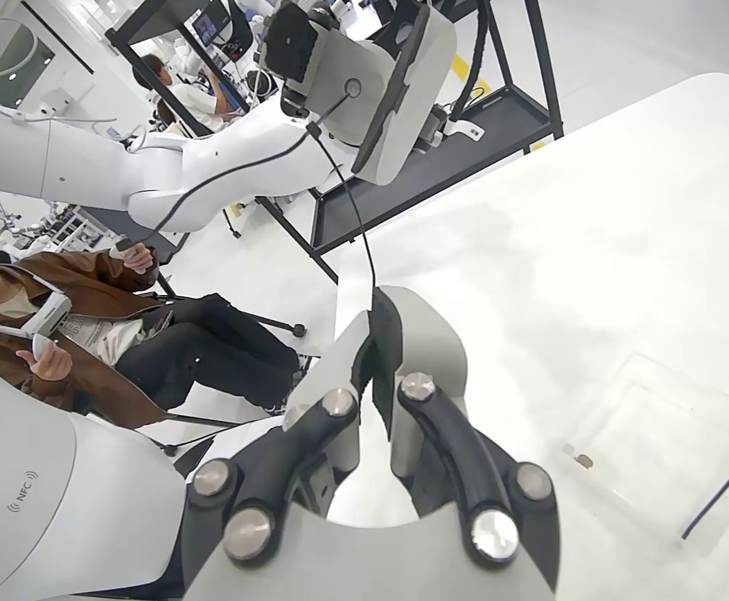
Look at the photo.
The z-distance from the camera to the black rack located at x=449, y=163 is 840 mm.
The distance between the lens and point x=315, y=73 is 168 mm.
In this photo, of point x=653, y=217 and point x=601, y=32, the more distant one is point x=601, y=32.
In the real scene, the black rack located at x=449, y=163 and point x=653, y=217 are separated by 602 mm, point to point.
Point x=575, y=169 sits 385 mm from the camera.
Of the two, point x=670, y=244 and point x=443, y=557, the one nearest the camera is point x=443, y=557.
Measured point to point, point x=601, y=32 and point x=315, y=73 are 2027 mm apart.
